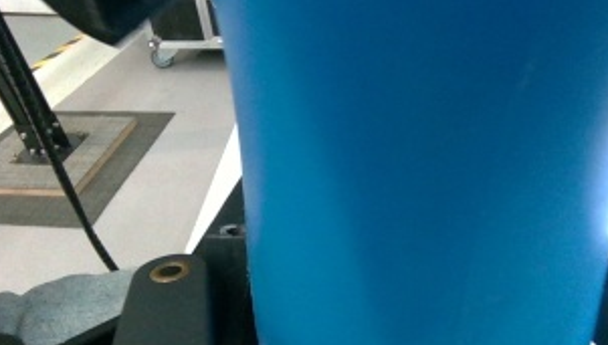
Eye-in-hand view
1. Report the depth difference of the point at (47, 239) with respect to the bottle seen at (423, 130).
Approx. 1.19 m.
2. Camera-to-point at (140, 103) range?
Approx. 1.81 m.
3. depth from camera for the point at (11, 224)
Approx. 1.30 m.
